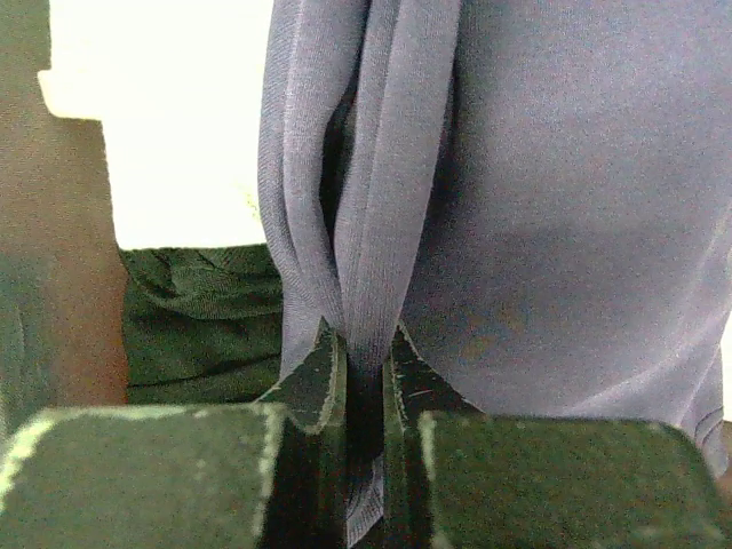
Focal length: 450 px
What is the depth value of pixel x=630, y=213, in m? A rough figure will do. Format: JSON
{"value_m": 0.15}
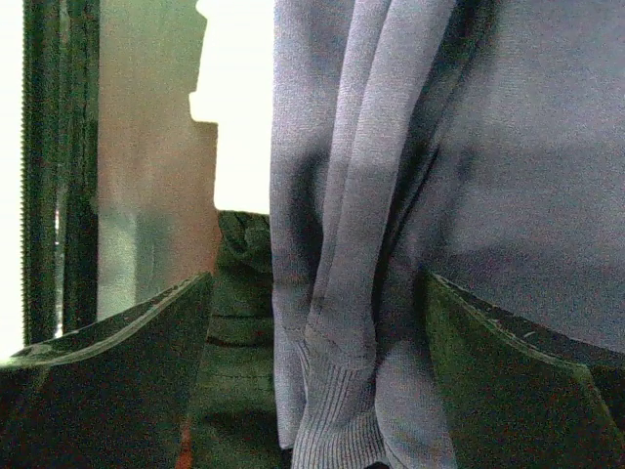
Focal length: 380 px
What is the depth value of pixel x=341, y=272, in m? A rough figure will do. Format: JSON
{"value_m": 0.13}
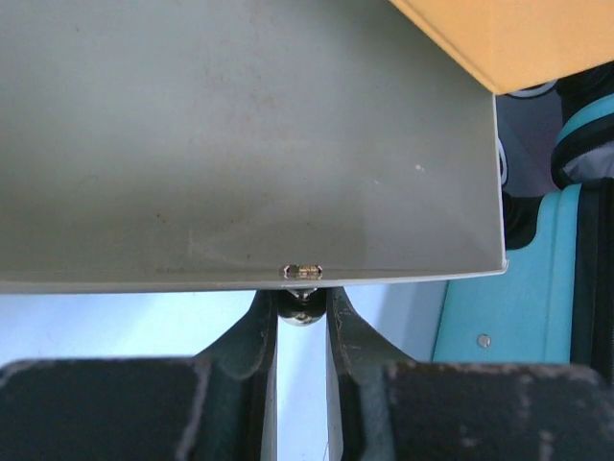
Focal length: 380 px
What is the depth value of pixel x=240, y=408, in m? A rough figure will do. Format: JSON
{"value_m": 0.05}
